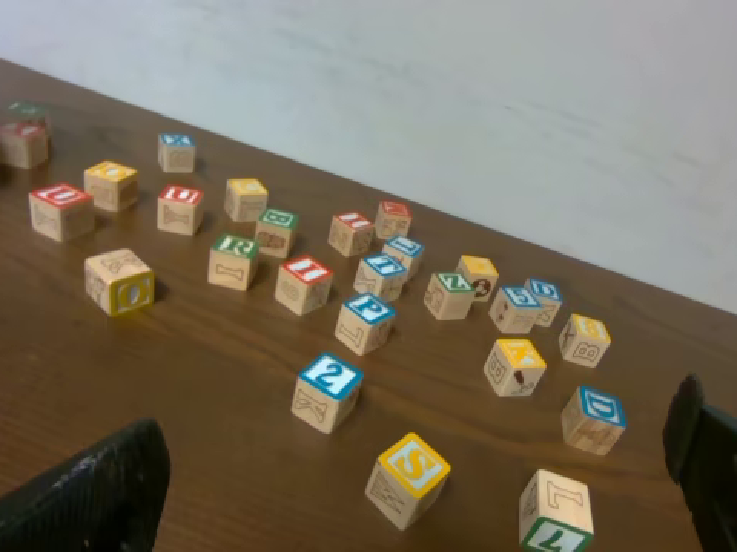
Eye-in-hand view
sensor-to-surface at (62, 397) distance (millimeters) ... 281
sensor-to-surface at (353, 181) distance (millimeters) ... 627
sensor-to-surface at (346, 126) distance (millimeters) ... 597
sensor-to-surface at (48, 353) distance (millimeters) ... 303
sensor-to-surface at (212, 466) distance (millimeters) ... 267
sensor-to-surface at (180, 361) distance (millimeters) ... 321
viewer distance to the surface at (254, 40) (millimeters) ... 579
